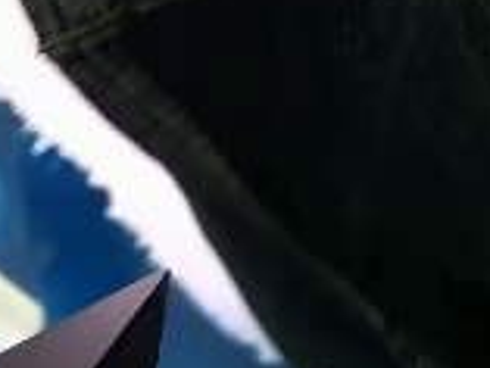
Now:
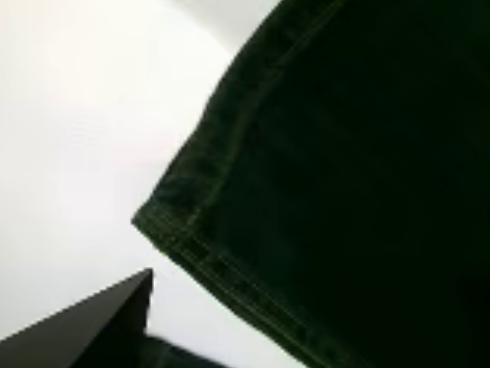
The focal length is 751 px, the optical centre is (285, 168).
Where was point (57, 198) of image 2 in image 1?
out of view
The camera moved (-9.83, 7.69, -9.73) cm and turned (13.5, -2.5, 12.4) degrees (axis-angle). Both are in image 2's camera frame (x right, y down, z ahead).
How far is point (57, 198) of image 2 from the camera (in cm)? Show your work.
In image 1: out of view, so can't triangulate
Estimated depth ≈ 25.7 cm
